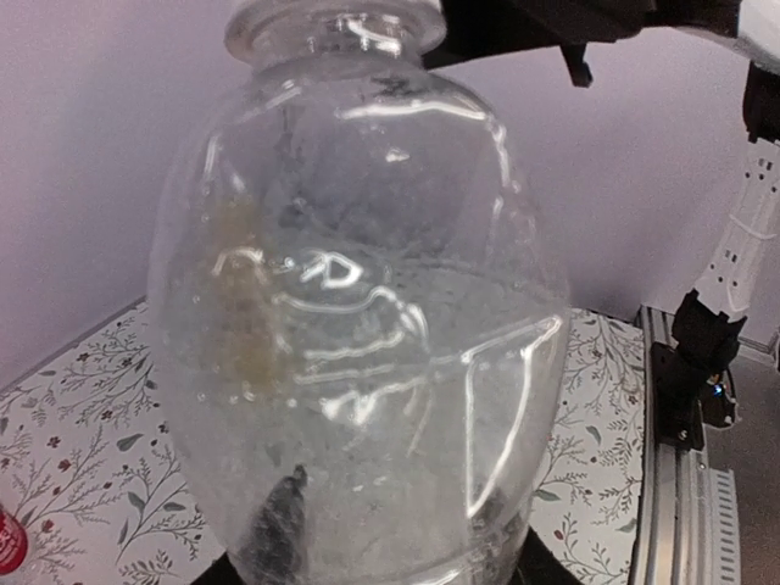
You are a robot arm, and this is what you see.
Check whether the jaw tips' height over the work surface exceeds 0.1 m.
Yes.
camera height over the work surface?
It's 0.343 m up.
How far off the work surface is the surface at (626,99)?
It's 0.330 m up.
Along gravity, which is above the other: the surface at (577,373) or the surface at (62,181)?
It's the surface at (62,181).
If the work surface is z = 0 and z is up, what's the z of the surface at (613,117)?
It's 0.297 m up.
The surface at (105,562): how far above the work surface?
It's 0.000 m up.
